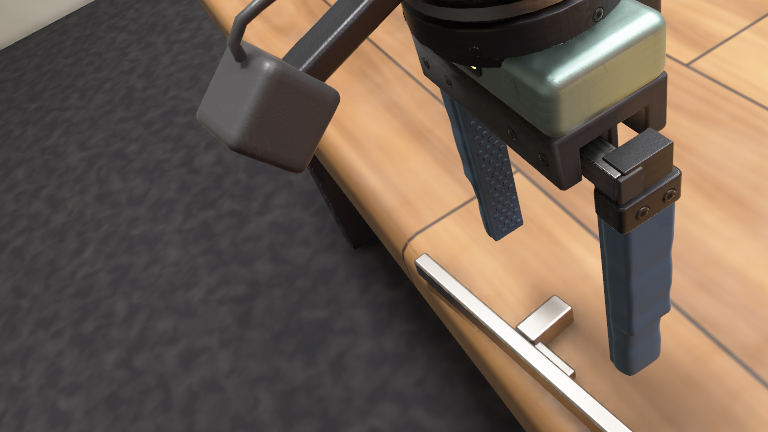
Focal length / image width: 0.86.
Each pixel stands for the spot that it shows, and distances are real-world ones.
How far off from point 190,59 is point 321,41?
2194mm

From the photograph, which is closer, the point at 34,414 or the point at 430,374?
the point at 430,374

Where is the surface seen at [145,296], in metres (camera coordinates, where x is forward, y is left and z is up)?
(1.538, 0.552, -0.186)

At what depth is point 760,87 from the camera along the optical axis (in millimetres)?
423

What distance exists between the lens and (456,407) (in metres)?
1.139

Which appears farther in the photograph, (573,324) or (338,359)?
(338,359)

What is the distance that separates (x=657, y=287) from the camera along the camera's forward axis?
8.65 inches

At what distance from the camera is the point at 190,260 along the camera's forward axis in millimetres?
1573

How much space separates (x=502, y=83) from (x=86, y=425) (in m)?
1.401

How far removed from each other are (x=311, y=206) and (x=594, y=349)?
1.267 meters

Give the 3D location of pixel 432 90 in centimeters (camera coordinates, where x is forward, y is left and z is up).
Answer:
(51.9, -3.8, 9.8)

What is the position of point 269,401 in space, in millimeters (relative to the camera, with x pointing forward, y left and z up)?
(1256, 216, -350)

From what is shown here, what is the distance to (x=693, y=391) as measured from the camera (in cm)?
31.3

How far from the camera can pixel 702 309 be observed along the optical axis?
0.338 meters

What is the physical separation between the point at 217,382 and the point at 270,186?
1.752ft

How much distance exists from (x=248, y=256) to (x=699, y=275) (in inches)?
49.97

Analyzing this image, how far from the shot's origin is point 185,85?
2.109 metres

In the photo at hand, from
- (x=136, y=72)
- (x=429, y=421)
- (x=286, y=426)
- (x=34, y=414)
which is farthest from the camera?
(x=136, y=72)

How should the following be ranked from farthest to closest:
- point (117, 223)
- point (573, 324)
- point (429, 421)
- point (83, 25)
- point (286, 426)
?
point (83, 25)
point (117, 223)
point (286, 426)
point (429, 421)
point (573, 324)

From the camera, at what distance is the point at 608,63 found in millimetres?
167

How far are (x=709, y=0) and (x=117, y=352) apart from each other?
1342 millimetres

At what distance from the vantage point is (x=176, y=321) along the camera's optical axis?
1458mm

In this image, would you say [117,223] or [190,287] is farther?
[117,223]
